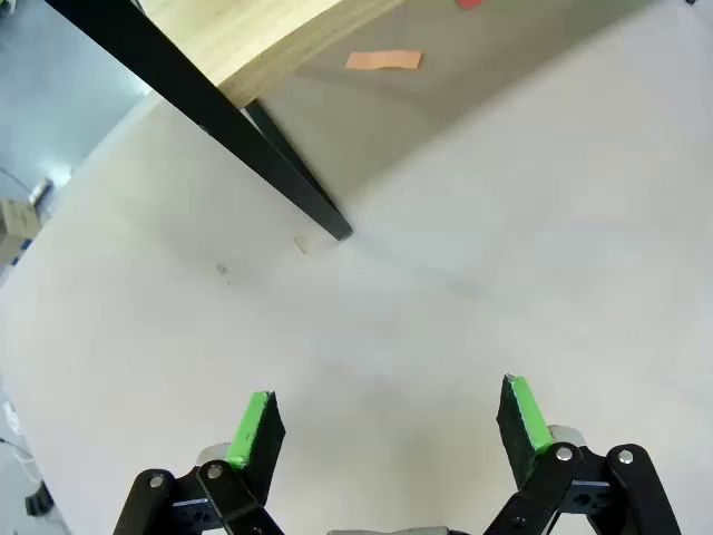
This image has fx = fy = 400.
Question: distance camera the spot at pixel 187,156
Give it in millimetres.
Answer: The camera is 285 millimetres from the spot at pixel 187,156.

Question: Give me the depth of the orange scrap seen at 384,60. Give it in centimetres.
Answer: It's 26.3 centimetres away.

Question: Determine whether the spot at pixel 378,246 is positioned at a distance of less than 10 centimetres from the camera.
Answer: No.

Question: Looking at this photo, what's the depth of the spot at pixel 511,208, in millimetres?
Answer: 233 millimetres or so.

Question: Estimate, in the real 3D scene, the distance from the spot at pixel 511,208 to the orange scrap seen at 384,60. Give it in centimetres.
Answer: 13.9 centimetres or so.

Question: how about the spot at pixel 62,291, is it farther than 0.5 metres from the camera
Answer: No.

